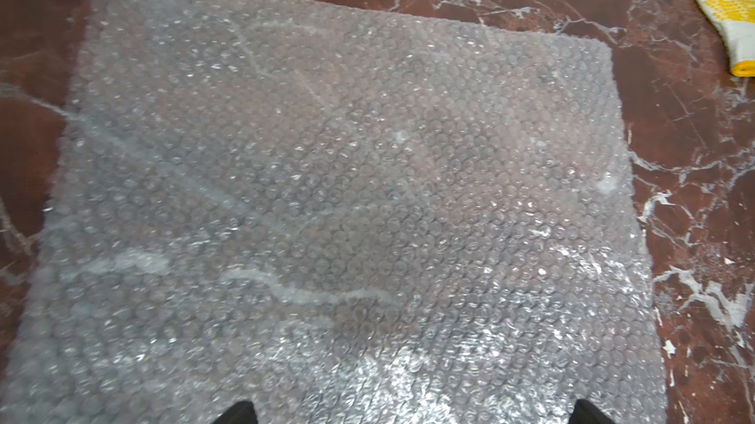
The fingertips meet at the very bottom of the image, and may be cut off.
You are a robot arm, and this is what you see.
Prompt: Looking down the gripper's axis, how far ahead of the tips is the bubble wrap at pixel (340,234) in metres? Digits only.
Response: 0.134

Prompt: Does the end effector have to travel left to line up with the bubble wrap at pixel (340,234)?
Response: Yep.

